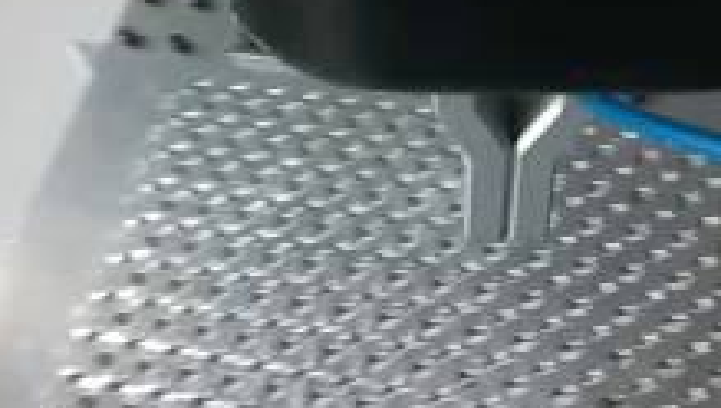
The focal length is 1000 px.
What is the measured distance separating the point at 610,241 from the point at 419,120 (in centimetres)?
11.3

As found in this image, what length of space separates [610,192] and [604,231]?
0.020m

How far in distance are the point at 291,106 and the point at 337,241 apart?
0.084 meters

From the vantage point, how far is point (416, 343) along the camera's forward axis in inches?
16.90

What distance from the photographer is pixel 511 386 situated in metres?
0.412

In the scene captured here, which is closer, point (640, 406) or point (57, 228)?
point (640, 406)

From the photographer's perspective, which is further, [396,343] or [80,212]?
[80,212]

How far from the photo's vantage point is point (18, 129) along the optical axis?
574 mm

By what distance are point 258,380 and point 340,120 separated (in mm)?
136

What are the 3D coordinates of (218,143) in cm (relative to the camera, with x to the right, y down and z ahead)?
(-7.0, -3.0, 50.4)

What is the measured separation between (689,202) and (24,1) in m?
0.420

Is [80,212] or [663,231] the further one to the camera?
[80,212]

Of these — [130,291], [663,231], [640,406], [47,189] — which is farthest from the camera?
[47,189]

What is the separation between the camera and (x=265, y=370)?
438 millimetres

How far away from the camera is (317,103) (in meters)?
0.504

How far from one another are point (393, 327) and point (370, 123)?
10.9 cm

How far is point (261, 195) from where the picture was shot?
48.3 centimetres

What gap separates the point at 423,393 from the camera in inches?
16.45

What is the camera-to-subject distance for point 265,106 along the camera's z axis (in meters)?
0.509

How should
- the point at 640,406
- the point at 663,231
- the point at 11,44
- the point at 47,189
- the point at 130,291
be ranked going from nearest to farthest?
the point at 640,406 < the point at 663,231 < the point at 130,291 < the point at 47,189 < the point at 11,44

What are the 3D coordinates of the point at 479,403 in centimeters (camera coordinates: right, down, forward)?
(4.9, 8.2, 41.1)

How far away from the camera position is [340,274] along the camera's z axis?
454 millimetres

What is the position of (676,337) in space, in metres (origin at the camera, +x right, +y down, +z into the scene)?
(0.130, 0.055, 0.406)
